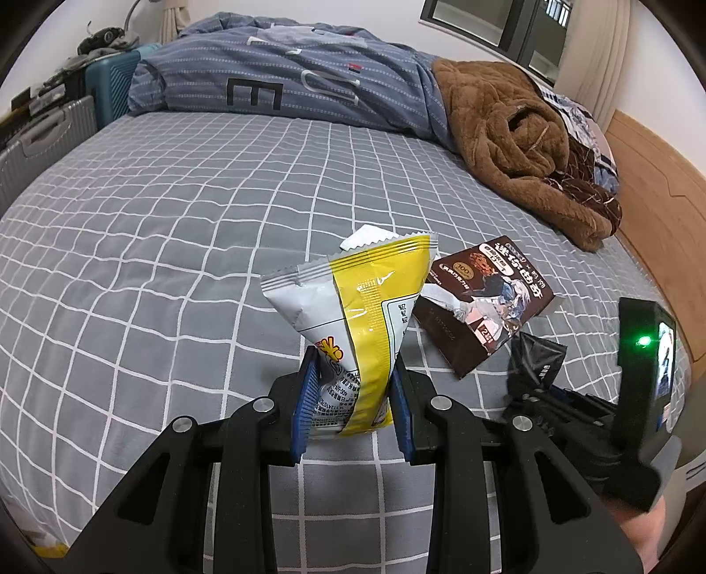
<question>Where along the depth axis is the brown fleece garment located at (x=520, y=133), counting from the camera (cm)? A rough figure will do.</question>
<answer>53 cm.</answer>
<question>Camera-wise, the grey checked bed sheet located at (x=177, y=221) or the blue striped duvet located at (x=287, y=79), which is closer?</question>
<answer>The grey checked bed sheet.</answer>
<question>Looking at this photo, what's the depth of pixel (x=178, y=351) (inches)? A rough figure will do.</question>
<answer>6 in.</answer>
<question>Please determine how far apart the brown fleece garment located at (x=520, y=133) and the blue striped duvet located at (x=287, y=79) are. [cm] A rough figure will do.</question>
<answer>62 cm.</answer>
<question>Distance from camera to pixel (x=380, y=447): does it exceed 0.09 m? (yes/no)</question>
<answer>Yes.</answer>
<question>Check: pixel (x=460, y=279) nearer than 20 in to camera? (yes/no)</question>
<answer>Yes.</answer>
